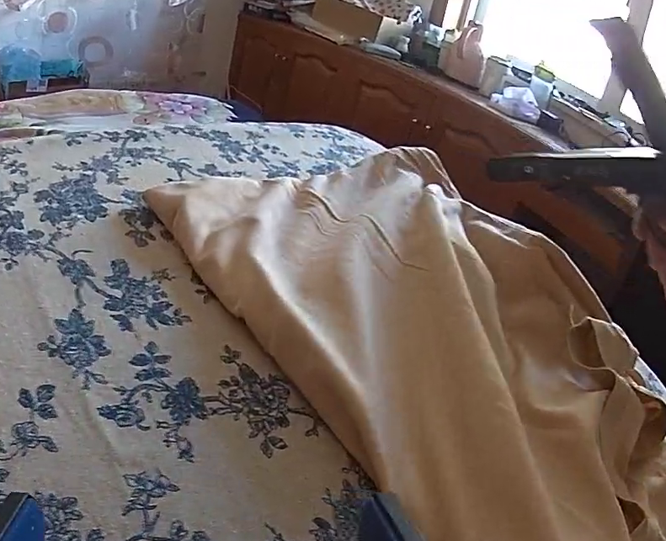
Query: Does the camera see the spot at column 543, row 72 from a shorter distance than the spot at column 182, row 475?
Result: No
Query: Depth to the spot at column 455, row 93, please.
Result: Its depth is about 146.2cm.
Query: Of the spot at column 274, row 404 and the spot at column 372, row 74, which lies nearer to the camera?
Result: The closer one is the spot at column 274, row 404.
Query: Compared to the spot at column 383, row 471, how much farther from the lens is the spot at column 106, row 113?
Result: Roughly 93.8cm.
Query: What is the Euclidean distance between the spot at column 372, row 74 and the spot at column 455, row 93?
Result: Close to 32.0cm.
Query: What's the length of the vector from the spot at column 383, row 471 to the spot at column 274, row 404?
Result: It's about 5.4cm.
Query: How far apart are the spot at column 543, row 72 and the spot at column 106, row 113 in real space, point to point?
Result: Looks like 133.5cm.
